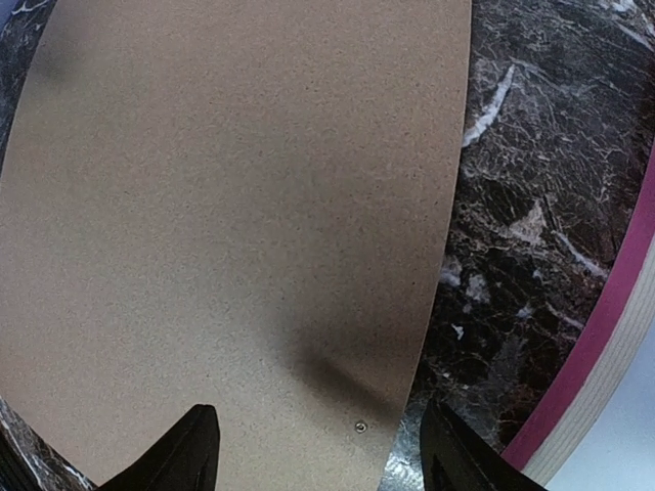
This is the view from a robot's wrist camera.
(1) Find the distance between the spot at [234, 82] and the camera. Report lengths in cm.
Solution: 13.6
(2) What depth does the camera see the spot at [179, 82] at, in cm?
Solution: 14.4
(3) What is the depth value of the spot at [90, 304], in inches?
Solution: 6.2
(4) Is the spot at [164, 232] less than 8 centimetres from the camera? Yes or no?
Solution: No.
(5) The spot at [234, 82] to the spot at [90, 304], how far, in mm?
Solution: 133
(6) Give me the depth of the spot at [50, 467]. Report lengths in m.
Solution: 0.179
